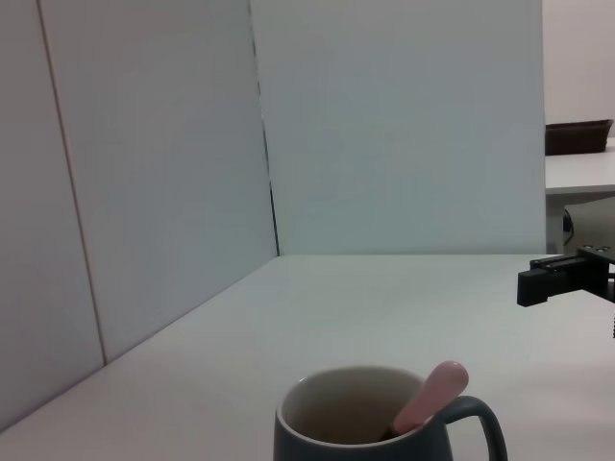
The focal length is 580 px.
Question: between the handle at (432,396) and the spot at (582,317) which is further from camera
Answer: The spot at (582,317).

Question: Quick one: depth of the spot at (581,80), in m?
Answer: 2.260 m.

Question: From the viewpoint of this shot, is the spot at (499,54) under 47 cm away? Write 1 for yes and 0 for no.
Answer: 0

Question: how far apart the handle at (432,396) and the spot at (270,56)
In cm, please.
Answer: 69.2 cm.

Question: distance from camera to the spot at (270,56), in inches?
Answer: 34.1 in.

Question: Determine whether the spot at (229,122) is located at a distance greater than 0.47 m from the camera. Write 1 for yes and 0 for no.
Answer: 1

